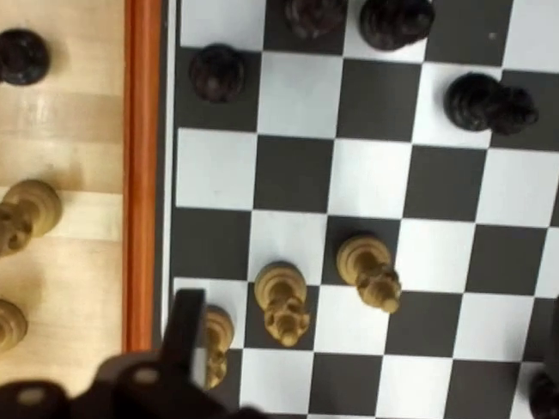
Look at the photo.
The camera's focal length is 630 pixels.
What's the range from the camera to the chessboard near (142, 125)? 12.8 inches.
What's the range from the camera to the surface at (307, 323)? 12.8 inches.
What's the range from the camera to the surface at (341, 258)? 13.3 inches.
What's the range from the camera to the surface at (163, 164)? 12.9 inches.
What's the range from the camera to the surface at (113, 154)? 13.6 inches.
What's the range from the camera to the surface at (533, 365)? 14.4 inches.
